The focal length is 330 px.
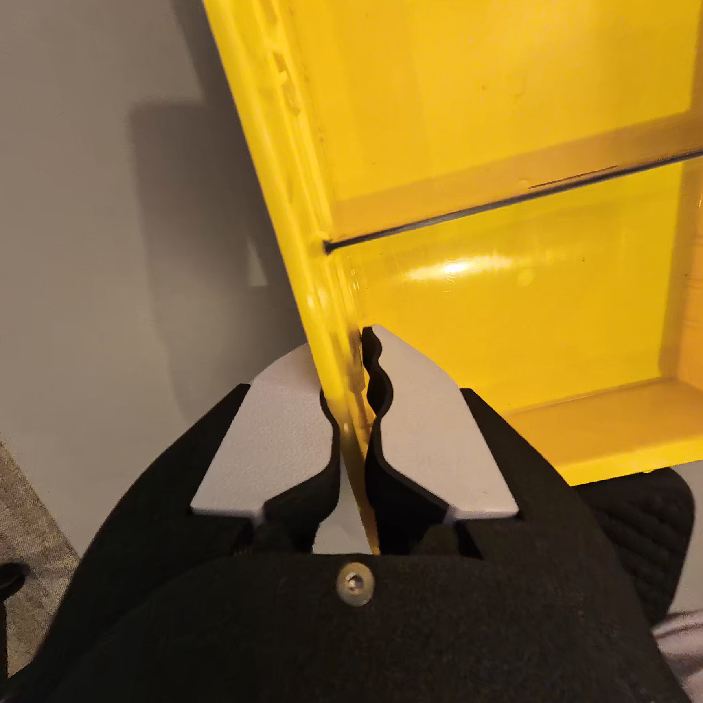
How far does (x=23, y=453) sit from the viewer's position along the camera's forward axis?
0.713ft

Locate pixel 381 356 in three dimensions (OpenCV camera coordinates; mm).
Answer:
(10, 2, 107)

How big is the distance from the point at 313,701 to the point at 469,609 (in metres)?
0.023

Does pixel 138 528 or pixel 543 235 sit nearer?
pixel 138 528

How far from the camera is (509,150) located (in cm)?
16.0

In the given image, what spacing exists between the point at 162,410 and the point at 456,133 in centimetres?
22.6

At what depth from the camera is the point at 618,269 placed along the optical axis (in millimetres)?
181

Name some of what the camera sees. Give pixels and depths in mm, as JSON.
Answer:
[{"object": "yellow bin", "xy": [518, 322], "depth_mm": 191}]

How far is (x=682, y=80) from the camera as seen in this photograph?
150 millimetres

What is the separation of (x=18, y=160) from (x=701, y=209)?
343 mm

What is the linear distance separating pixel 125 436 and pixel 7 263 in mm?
113

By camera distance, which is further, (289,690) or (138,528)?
(138,528)

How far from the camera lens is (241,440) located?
3.07 inches

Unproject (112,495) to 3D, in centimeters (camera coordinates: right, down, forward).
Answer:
(-16.5, 10.0, 23.1)

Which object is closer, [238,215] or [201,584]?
[201,584]

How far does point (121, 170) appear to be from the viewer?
0.162 meters

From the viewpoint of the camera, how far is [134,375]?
7.86 inches

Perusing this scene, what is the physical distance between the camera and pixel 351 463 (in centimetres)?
10.8
